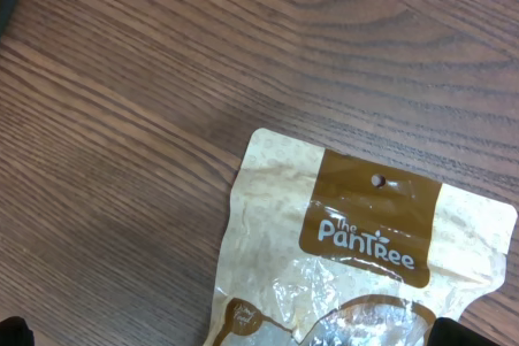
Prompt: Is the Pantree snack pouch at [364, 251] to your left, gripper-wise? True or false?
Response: False.

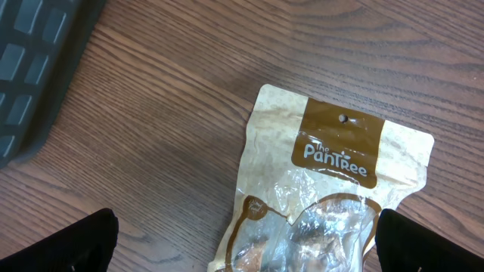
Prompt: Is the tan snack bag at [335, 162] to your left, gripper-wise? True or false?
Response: False.

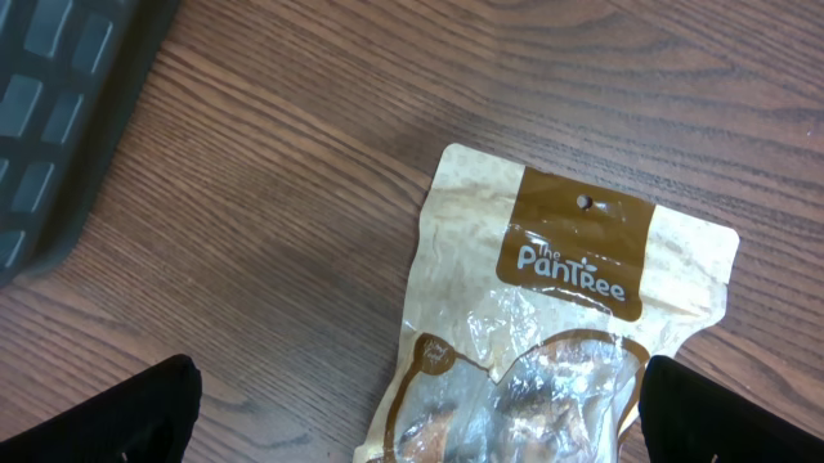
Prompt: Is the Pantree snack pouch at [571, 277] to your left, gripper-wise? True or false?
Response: False.

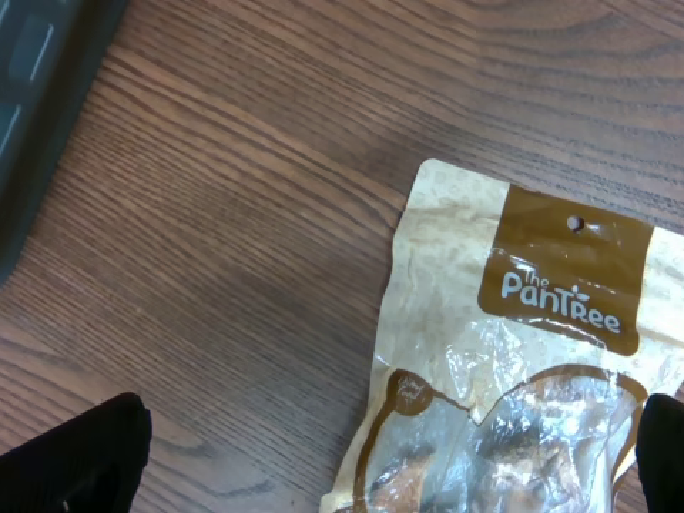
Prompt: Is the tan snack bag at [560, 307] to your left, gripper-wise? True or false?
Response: False.

